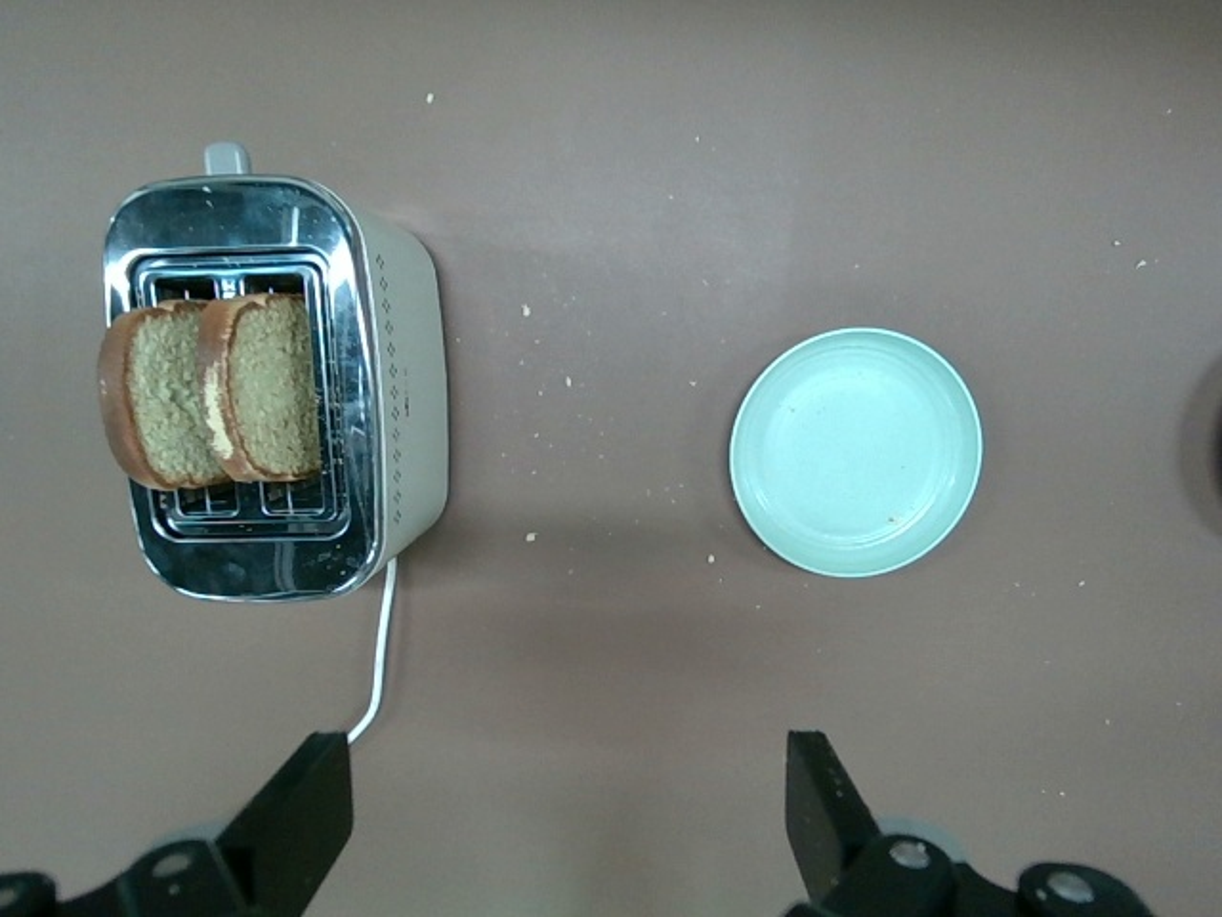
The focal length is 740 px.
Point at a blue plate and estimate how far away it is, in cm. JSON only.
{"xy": [854, 444], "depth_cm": 59.6}
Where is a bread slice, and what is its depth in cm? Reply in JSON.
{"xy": [256, 354], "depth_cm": 40.1}
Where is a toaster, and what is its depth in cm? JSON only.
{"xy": [222, 234], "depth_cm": 41.1}
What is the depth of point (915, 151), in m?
0.566
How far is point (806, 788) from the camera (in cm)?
13.4
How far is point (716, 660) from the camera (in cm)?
63.3
